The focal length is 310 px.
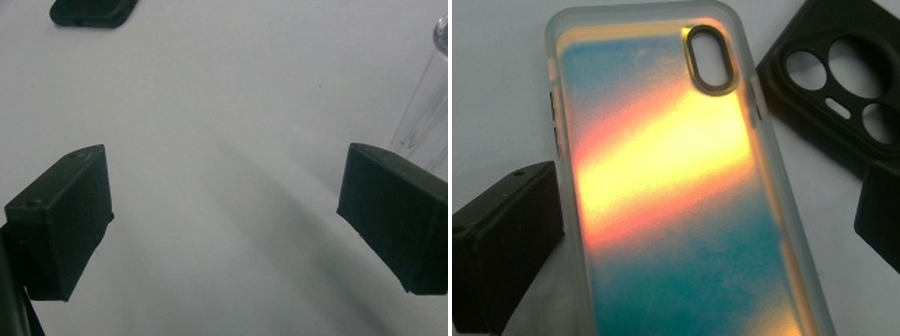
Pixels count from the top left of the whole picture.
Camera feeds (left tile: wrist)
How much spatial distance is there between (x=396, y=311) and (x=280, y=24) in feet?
0.537

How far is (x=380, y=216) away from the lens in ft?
0.280

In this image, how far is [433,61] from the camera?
15.7cm

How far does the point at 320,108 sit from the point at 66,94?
0.566ft

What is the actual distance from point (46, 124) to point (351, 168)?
0.197 metres

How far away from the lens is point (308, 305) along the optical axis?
0.123 m

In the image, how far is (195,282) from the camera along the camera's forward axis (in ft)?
0.450

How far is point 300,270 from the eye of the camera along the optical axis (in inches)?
5.09

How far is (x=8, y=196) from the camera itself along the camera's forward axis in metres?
0.184

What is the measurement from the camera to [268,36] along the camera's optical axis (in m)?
0.189

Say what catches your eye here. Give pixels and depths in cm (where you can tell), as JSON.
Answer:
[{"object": "black phone case", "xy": [93, 13]}, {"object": "white table", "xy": [223, 105], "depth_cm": 17.5}]

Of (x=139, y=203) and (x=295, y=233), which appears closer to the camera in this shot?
(x=295, y=233)

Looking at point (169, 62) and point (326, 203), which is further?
point (169, 62)

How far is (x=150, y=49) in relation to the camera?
0.210m

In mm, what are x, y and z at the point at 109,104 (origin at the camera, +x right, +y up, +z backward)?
(-76, 42, -197)

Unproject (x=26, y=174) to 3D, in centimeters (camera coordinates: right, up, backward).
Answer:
(-12.9, -0.4, -18.9)

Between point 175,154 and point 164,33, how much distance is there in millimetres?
100

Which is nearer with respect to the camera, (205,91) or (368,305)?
(368,305)
